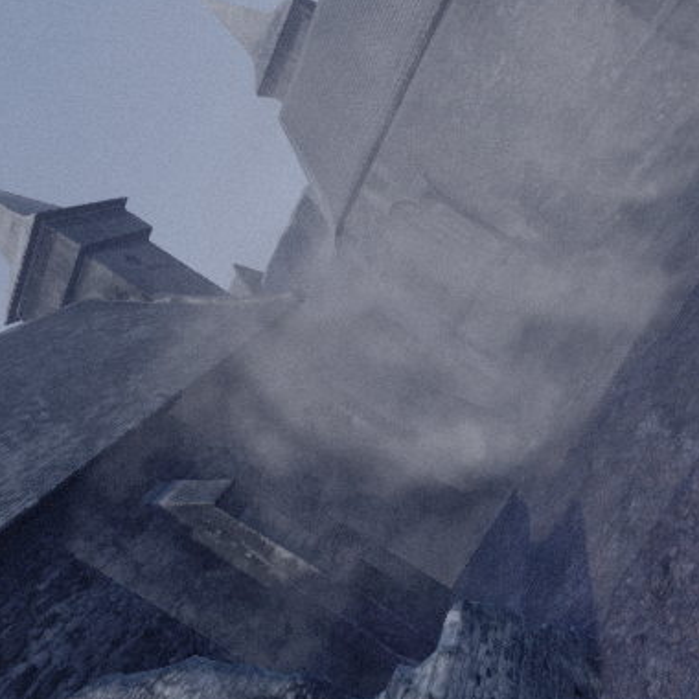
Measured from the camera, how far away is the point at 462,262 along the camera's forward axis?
65.8 feet

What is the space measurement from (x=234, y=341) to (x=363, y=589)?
749 cm

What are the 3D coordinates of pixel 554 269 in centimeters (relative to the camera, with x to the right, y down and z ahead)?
(625, -242, 1762)

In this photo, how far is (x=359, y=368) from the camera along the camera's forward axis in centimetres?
1731

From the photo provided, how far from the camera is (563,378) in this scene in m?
13.4

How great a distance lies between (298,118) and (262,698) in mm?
20232

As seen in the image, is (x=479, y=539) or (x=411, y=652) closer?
(x=411, y=652)

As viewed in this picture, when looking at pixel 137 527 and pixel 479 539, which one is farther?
pixel 479 539

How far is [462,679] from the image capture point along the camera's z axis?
5.19 meters

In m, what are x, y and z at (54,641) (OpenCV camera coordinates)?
(-3.94, 3.92, 8.03)

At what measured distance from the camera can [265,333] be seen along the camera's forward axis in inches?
643

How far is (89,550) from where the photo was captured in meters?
9.25

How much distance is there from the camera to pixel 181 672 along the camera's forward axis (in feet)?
20.9

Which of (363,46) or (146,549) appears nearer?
(146,549)

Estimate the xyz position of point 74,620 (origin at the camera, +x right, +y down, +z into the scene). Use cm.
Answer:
(-382, 379, 835)

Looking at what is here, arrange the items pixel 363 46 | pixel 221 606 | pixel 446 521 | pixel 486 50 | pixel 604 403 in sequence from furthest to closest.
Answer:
pixel 363 46, pixel 486 50, pixel 446 521, pixel 604 403, pixel 221 606

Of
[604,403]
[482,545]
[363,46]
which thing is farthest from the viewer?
[363,46]

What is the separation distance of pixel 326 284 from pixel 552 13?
49.2ft

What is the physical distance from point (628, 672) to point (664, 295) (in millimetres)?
7182

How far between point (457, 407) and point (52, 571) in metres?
11.7

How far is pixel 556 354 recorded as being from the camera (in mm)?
15313

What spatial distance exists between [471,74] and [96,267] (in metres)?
13.1

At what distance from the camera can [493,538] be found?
1141 cm
